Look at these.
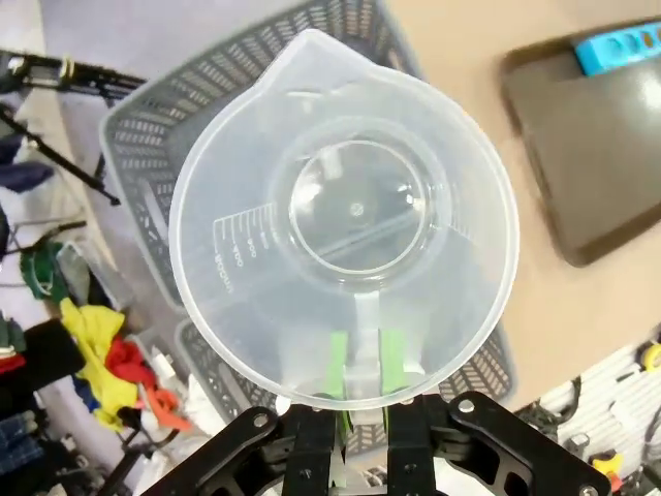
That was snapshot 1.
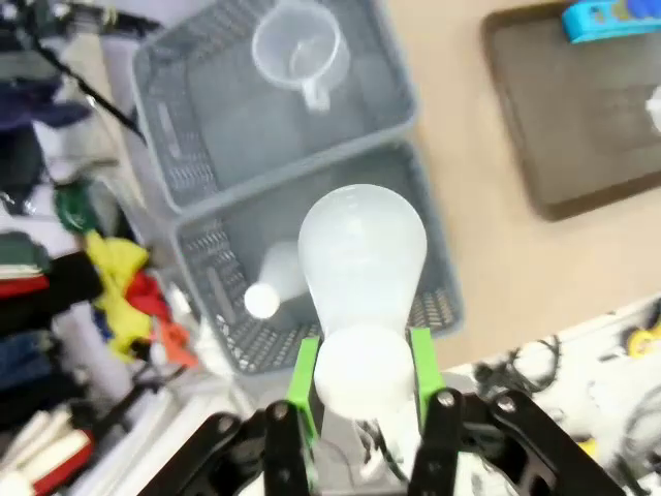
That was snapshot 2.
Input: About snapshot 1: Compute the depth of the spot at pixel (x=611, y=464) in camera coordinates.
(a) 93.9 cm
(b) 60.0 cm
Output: (b)
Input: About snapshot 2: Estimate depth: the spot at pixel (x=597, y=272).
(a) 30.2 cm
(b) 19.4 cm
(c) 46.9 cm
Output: (c)
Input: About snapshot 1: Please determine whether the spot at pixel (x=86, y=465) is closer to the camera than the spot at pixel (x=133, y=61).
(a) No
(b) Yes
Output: (a)
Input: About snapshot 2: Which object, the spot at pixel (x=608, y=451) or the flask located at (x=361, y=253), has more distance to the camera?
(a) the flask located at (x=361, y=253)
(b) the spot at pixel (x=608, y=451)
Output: (b)
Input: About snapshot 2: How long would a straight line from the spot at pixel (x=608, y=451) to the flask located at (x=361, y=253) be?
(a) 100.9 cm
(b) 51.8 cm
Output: (a)
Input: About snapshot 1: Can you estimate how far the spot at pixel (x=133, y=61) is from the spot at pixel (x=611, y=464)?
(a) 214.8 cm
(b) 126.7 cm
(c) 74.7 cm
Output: (a)
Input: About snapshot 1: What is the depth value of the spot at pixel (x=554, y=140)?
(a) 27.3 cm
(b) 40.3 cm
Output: (b)
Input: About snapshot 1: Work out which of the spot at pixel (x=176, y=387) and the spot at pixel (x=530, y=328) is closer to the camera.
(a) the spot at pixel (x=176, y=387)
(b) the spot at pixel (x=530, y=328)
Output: (b)
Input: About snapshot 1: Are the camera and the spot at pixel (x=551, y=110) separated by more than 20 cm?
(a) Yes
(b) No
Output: (a)
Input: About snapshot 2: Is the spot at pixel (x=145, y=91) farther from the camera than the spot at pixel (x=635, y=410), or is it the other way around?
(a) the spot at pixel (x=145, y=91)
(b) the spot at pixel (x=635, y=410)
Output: (b)
